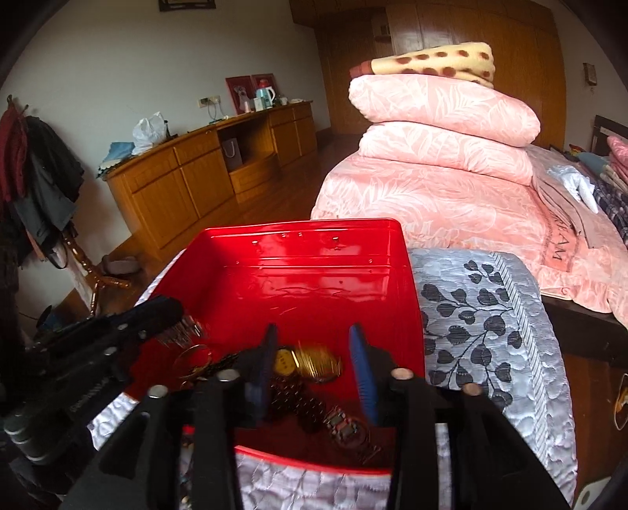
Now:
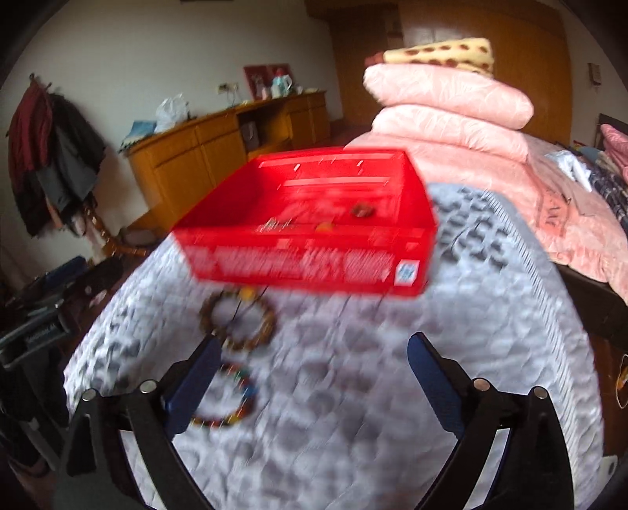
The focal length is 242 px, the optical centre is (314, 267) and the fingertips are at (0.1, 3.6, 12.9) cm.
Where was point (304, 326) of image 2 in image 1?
[259, 496]
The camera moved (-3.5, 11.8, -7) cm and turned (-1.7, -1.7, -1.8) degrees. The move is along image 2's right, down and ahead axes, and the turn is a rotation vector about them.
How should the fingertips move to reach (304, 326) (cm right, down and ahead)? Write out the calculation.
Match in image 1: (259, 496)
Lens distortion: too large to triangulate
Depth by eye ≈ 19.1 cm
Right of the camera = (x - centre x) · depth / focal length = (304 - 314) · 19.1 / 242 = -0.8 cm
Down from the camera = (y - centre y) · depth / focal length = (326 - 267) · 19.1 / 242 = 4.7 cm
Offset = (right, down, depth) - fingertips = (-0.8, 4.7, 19.1) - (0.1, 3.6, 12.9) = (-0.9, 1.1, 6.2) cm
Would closing now pinch that exact spot? no
